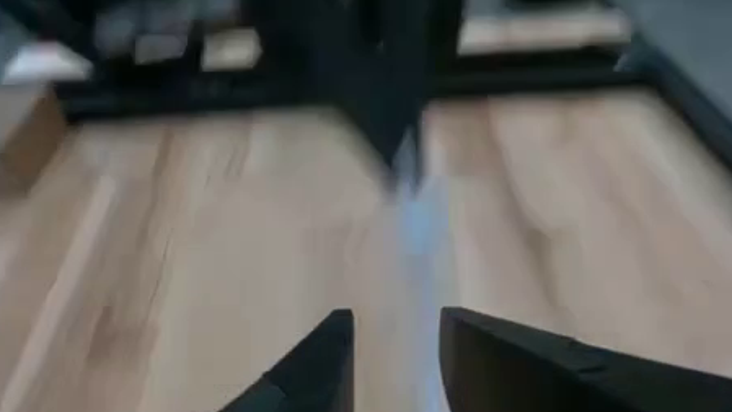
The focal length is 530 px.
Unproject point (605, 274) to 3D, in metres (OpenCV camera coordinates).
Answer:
(0.167, 0.049, 0.373)

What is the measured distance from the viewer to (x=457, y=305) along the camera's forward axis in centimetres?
35.4

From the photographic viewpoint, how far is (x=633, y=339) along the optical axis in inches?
13.05

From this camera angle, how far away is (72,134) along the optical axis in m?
0.519

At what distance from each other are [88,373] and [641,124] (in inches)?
20.02

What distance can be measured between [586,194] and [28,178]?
1.563 feet

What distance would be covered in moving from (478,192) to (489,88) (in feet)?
0.514

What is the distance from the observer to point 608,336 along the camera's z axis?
0.334 metres

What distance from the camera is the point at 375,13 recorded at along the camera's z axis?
0.159m

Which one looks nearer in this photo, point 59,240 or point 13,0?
point 59,240

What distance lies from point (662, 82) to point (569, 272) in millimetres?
278

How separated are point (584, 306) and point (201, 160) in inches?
13.47

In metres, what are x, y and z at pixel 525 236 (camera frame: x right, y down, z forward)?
(0.120, 0.024, 0.402)

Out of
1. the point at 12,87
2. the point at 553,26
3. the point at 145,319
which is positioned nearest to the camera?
the point at 145,319

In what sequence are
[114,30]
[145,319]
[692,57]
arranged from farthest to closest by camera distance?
[692,57] → [145,319] → [114,30]

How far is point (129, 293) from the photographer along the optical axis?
365 millimetres

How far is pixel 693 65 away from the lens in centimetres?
208.4

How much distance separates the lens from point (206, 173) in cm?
46.8

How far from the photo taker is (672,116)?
52.2cm

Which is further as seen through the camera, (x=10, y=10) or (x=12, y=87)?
(x=12, y=87)

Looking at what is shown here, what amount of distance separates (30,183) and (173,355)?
0.806ft

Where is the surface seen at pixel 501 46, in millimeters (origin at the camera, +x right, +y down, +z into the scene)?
(151, -178, 608)

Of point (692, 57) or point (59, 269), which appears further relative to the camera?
point (692, 57)
